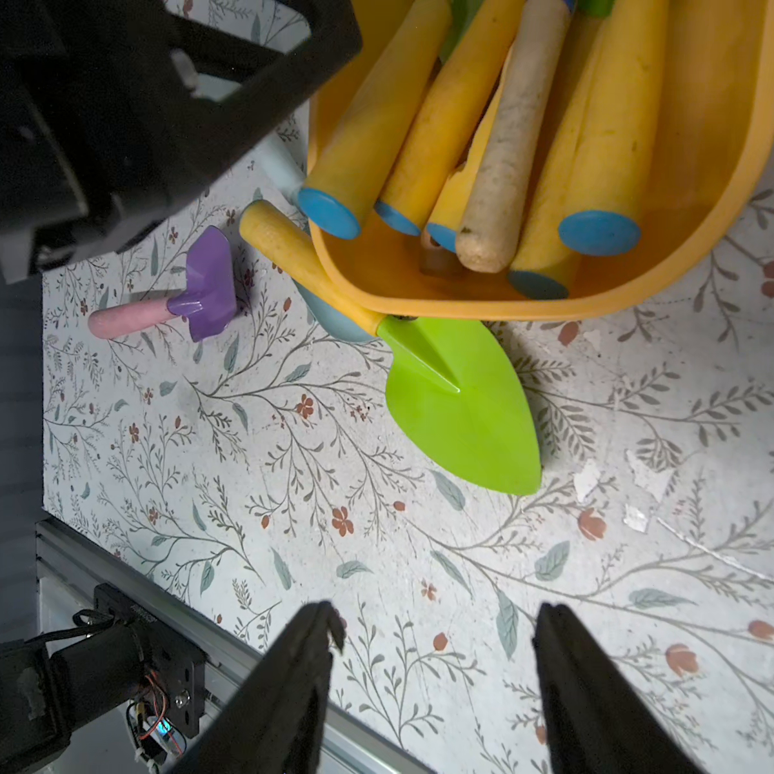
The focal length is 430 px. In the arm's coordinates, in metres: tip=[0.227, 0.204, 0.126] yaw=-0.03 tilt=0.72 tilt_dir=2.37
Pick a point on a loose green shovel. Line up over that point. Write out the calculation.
Loose green shovel: pixel (460, 416)
Spot straight below the gripper: (585, 500)
Gap right in the image: about -0.062 m
Gap up in the image: about 0.032 m
Image right, in the arm's axes = (cos(yaw), sin(yaw)) = (cos(-0.03), sin(-0.03)) = (1.000, -0.030)
Image up, in the arm's axes = (-sin(yaw), cos(yaw)) = (0.030, 1.000)
Move = gap right * image right + gap up * image up = -0.062 * (1.000, -0.030) + 0.032 * (0.030, 1.000) = (-0.061, 0.034) m
Goal = tip + move = (0.227, 0.204) + (-0.061, 0.034) = (0.166, 0.238) m
Distance to move = sqrt((-0.061)^2 + 0.034^2) = 0.070 m
Lined up to begin with (within 0.02 m)? 0.070 >= 0.02, so no
